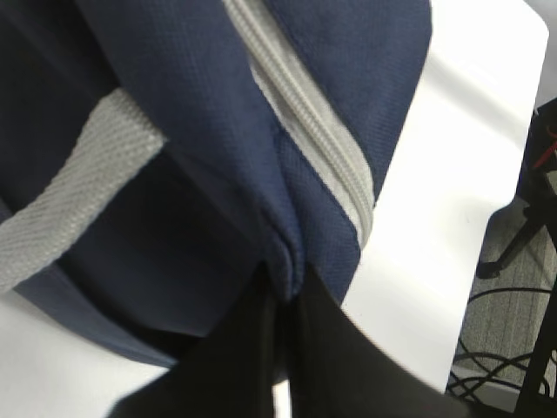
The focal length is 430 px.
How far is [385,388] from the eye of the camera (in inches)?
2.44

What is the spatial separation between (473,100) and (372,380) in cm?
48.7

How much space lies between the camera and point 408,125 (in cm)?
42.2

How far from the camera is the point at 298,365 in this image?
3.48 inches

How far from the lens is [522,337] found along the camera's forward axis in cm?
125.6

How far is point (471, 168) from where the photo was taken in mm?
438

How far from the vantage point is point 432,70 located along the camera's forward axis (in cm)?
47.4

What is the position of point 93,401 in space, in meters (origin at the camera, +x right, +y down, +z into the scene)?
(-0.098, 0.110, 0.230)

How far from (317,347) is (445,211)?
1.167ft

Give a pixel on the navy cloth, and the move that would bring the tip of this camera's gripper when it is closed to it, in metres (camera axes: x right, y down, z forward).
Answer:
(286, 261), offset (0.000, -0.017, -0.025)

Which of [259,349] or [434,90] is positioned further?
[434,90]

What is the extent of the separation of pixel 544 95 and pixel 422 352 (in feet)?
2.124

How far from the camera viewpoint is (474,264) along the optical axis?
39.0 cm

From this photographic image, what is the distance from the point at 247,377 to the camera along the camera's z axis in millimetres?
64

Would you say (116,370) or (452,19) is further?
(452,19)

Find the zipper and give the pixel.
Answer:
(322, 148)

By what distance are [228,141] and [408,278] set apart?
0.976ft

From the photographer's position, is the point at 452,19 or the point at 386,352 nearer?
the point at 386,352

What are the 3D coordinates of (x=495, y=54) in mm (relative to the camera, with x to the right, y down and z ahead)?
(275, -177, 547)
